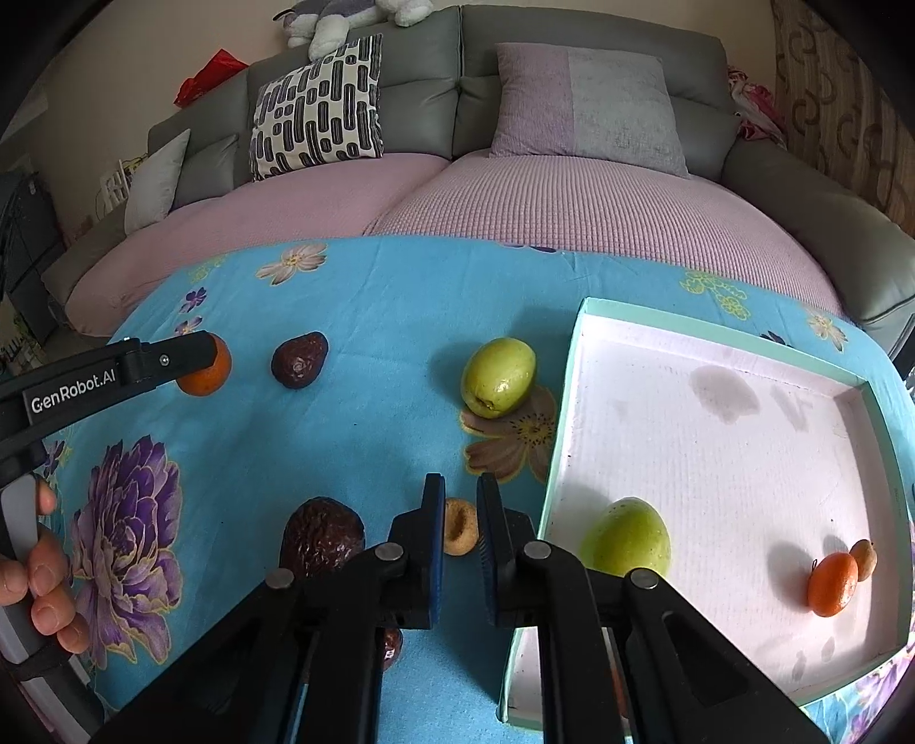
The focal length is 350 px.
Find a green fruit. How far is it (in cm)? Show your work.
Position in the image: (499, 377)
Edge pixels: (466, 409), (530, 346)
Span in the image = sqrt((530 - 466)^2 + (409 - 346)^2) = 90 px
Physical span: about 5.0 cm
Distance = focal length * physical span / span in the image = 350 * 5.0 / 90 = 19.4 cm
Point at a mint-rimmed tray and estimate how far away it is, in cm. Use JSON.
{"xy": [564, 412], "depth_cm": 16.0}
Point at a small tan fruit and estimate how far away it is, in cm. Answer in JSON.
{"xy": [458, 526], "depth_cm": 13.1}
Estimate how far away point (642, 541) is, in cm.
10.9
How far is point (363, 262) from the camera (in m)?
0.314
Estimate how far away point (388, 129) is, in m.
0.696
